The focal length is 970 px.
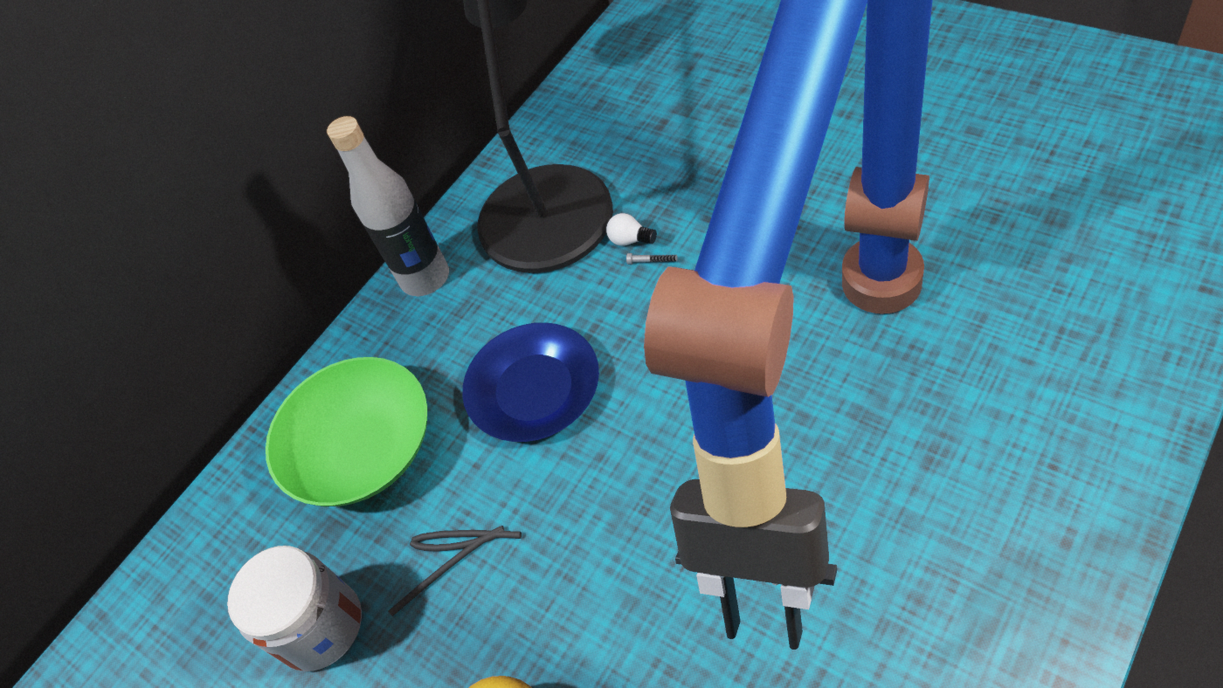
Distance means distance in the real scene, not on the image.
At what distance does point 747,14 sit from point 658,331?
0.894 m

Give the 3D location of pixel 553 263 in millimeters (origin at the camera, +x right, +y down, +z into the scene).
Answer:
(-64, -89, 1076)

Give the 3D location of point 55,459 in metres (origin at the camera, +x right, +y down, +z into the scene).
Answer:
(-0.592, 0.123, 1.036)

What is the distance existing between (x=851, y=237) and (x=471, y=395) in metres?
0.434

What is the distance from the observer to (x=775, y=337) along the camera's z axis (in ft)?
1.639

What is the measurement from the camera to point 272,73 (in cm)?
108.9

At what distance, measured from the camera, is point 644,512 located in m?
0.902

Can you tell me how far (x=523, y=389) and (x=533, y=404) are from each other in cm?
2.2

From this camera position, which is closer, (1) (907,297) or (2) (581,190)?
(1) (907,297)

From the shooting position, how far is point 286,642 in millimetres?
811

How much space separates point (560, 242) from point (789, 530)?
589 mm

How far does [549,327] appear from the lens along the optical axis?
3.357ft

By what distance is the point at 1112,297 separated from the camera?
0.938m

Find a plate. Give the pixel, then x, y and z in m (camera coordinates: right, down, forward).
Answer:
(530, 381), at (-0.083, 0.039, 1.004)

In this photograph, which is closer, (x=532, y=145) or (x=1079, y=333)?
(x=1079, y=333)

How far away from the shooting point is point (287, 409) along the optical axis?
3.289 feet

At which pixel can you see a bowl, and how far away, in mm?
(347, 432), 1011 mm

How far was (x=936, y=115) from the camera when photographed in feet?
3.652

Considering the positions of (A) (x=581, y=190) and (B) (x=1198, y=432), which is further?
(A) (x=581, y=190)
